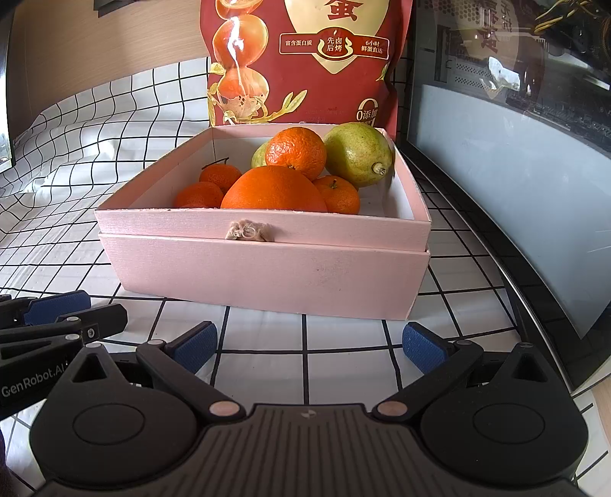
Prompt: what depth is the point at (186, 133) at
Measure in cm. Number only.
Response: 37.2

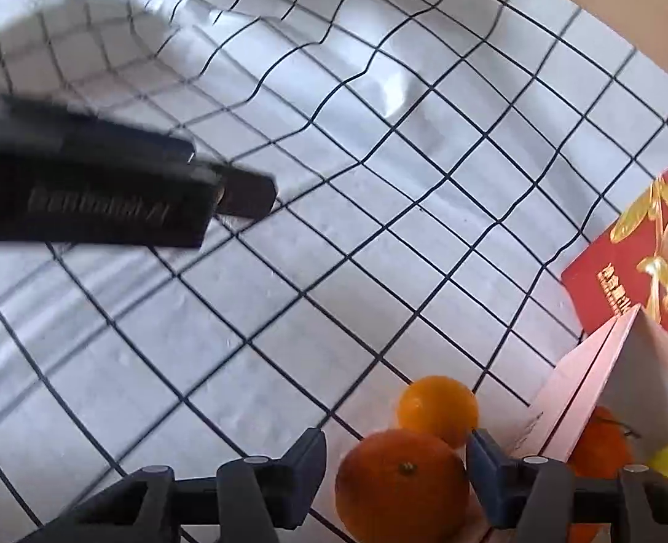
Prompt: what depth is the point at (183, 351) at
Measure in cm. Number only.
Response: 18.2

